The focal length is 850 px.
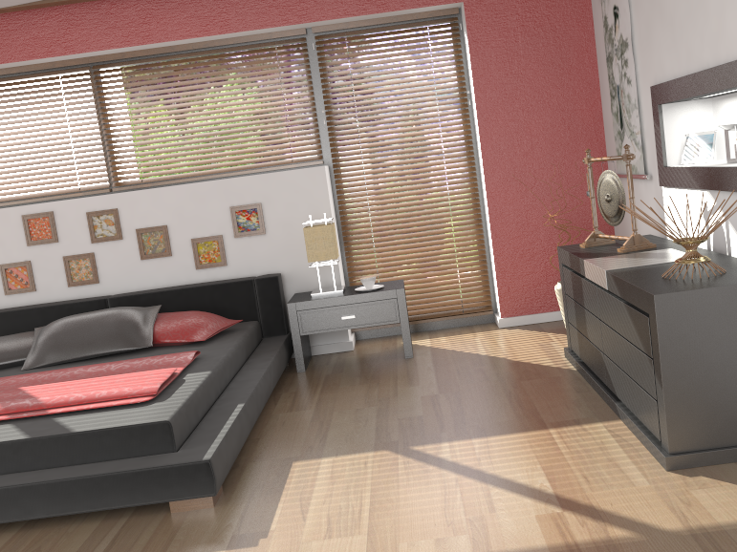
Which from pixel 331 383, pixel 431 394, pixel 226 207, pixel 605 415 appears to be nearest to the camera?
pixel 605 415

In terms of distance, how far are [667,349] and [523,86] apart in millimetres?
2926

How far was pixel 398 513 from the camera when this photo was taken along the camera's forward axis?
283 cm

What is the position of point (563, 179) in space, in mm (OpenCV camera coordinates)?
(1258, -626, 5423)

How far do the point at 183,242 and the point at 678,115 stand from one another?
3.07m

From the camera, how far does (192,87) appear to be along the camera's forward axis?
5.60m

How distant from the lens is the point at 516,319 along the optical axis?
18.1 ft

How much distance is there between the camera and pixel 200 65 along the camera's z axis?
557 centimetres

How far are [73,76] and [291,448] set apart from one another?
323cm

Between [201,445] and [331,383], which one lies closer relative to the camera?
[201,445]

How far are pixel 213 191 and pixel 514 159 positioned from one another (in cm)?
193

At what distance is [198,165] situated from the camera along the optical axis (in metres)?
5.72

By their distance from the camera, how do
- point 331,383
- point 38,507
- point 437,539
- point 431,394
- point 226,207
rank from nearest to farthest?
point 437,539 < point 38,507 < point 431,394 < point 331,383 < point 226,207

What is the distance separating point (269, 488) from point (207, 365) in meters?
1.05

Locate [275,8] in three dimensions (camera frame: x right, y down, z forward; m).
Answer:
(-0.58, -1.69, 5.34)

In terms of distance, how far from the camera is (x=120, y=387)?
3678 mm

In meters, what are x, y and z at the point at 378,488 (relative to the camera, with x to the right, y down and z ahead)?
(0.04, 0.77, 3.08)

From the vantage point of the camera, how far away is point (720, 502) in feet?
8.39

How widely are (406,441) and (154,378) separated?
115cm

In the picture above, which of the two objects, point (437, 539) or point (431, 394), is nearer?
point (437, 539)

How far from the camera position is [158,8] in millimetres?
5366

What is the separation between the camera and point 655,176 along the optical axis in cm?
444

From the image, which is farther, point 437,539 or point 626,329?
point 626,329
